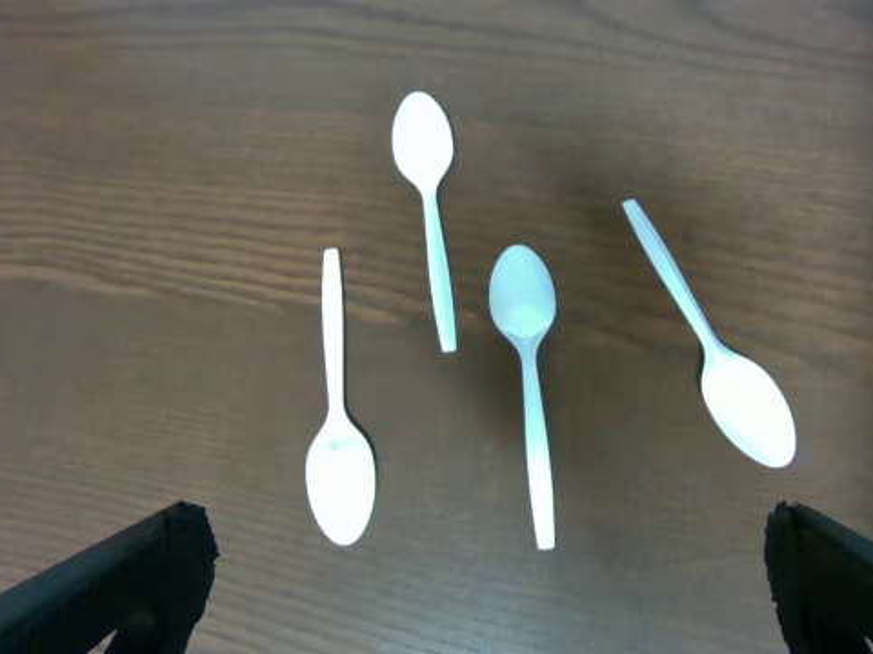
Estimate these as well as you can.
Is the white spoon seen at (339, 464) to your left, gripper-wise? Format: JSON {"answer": true}
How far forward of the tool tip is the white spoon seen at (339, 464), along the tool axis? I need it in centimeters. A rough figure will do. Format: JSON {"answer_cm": 18}
